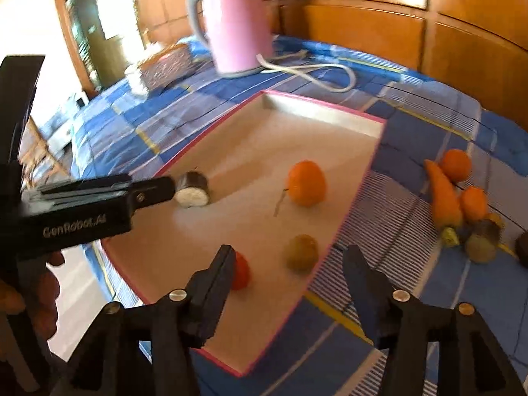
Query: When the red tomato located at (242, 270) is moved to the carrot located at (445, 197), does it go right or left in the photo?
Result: right
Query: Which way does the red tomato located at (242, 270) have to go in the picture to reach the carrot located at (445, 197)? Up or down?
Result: up
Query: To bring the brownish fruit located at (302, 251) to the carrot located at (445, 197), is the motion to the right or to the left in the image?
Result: right
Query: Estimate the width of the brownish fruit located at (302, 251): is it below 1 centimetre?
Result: no
